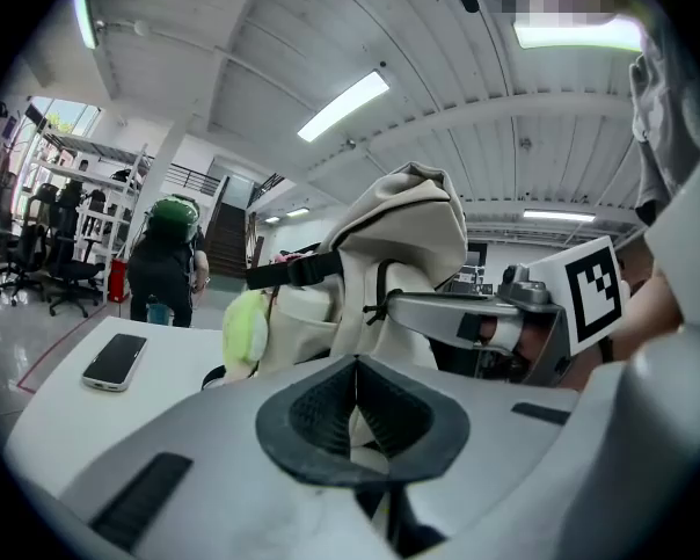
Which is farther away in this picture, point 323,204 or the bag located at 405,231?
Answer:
point 323,204
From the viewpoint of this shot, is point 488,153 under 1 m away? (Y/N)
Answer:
N
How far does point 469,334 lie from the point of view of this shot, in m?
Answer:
0.11
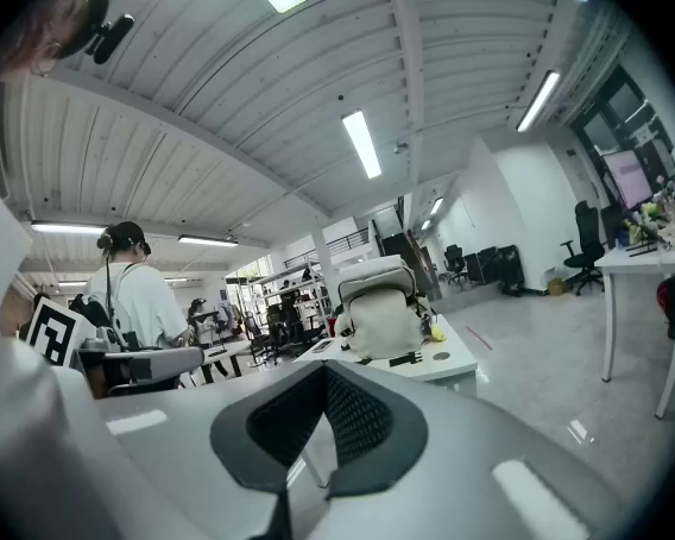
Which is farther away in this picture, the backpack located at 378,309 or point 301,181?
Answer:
point 301,181
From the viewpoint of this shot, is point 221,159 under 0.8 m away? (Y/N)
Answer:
N
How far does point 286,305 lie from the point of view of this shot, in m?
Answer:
3.49
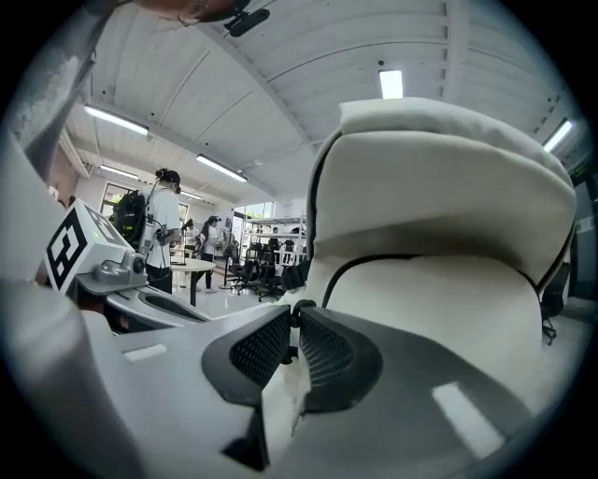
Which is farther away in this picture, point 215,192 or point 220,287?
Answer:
point 215,192
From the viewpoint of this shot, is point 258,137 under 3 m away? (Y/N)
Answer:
Y
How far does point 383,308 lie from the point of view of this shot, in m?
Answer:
0.08
